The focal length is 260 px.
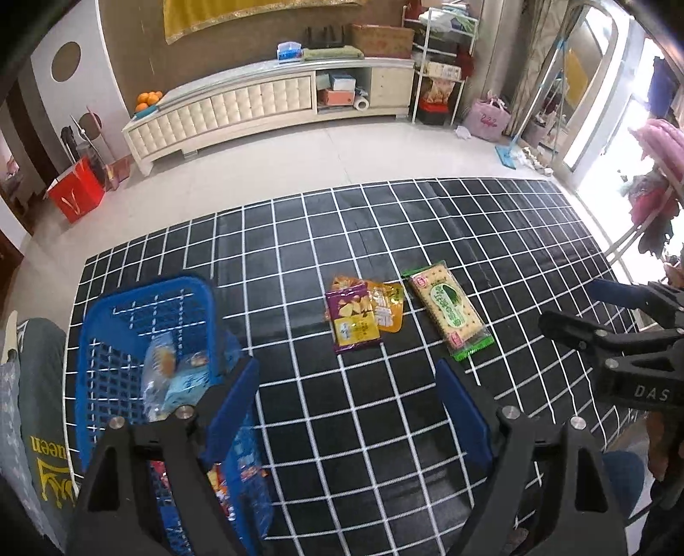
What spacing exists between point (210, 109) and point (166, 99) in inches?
11.26

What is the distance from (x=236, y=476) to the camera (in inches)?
5.09

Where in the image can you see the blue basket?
[128,316]

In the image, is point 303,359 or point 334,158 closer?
point 303,359

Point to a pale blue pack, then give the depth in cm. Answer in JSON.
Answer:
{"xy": [187, 380], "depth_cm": 21.2}

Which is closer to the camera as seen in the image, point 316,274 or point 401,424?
point 401,424

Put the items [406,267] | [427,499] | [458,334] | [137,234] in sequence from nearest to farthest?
[427,499] → [458,334] → [406,267] → [137,234]

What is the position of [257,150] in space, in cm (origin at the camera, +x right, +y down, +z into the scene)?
(-47.5, -72.4, 119.9)

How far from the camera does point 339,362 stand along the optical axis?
0.29 m

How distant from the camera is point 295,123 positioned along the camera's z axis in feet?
4.14

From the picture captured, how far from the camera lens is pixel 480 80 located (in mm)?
1102

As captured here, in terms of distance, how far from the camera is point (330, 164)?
1.13 metres

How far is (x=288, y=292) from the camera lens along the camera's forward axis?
0.33 metres

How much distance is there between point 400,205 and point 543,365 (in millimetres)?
337

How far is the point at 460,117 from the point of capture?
138.8 centimetres

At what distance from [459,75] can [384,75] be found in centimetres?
46.3

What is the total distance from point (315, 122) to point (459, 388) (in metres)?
1.61

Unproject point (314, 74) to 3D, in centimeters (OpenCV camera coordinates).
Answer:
(-16.9, -111.0, 102.7)

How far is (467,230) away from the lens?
15.42 inches
